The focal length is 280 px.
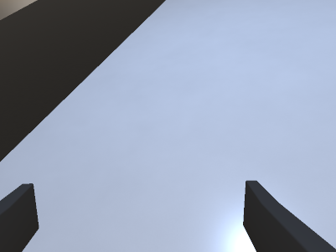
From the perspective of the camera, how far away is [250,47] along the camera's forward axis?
0.329m

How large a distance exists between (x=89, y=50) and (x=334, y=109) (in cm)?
266.5

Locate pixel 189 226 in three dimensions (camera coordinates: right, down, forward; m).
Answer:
(0.013, 0.061, 0.173)

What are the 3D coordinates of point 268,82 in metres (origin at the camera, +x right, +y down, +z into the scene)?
(0.095, -0.041, 0.269)

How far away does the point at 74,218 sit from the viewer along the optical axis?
19.6 cm

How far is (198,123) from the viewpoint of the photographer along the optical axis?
0.245m

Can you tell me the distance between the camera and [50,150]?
0.261 meters

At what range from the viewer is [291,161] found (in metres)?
0.194

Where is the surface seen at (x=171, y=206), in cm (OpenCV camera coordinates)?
(0.2, 5.3, 18.7)

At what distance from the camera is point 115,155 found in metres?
0.236

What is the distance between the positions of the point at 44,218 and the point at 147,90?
16.2cm

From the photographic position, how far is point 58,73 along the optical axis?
2410mm

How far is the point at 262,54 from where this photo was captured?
31.0 centimetres

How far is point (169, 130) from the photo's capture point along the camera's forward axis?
0.807ft
